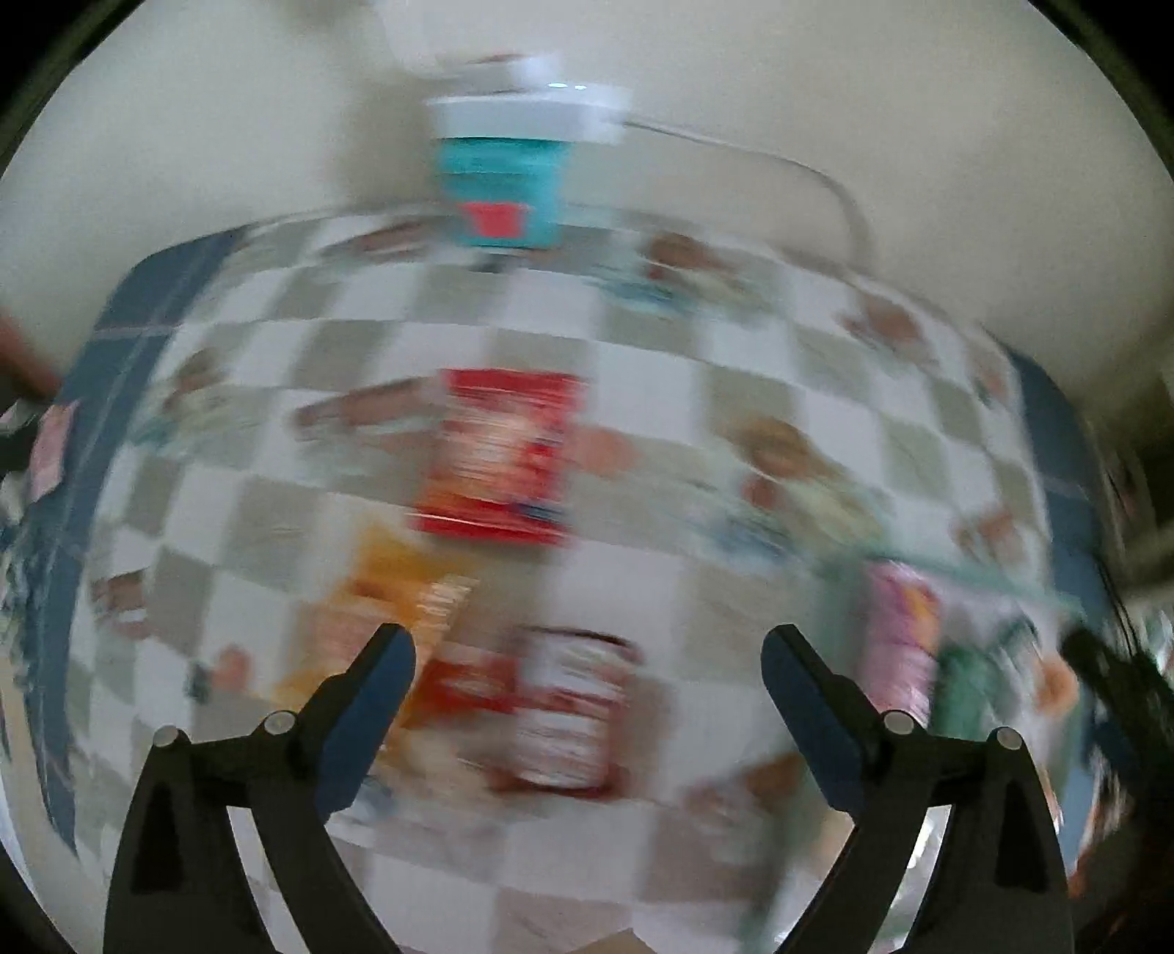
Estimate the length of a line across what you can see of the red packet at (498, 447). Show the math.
Physical span ≈ 8.3 cm
Edges: (488, 539), (507, 370)
Apparent span = sqrt((507 - 488)^2 + (539 - 370)^2) = 170 px
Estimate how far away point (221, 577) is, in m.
0.199
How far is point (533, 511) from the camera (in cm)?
20.6
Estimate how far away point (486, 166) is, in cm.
21.7
